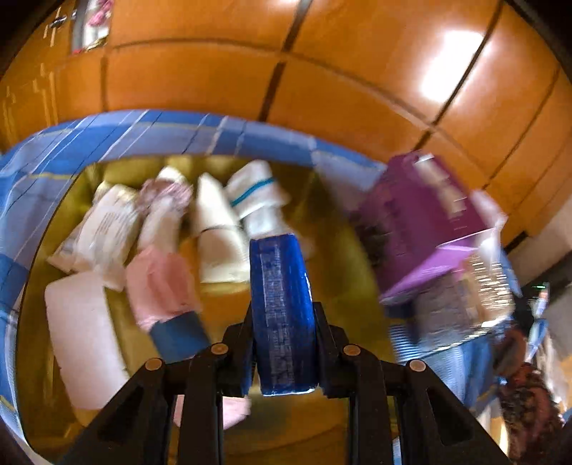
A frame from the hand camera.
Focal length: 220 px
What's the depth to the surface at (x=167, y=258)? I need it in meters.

Approximately 0.136 meters

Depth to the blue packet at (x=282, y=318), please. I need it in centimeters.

Approximately 9.0 centimeters

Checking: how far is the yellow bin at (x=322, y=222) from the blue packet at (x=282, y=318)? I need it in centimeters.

Approximately 16.6 centimeters

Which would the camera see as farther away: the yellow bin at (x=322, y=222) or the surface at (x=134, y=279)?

The yellow bin at (x=322, y=222)

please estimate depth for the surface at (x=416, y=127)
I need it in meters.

Approximately 0.396 meters

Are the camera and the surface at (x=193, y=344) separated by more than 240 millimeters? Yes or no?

No

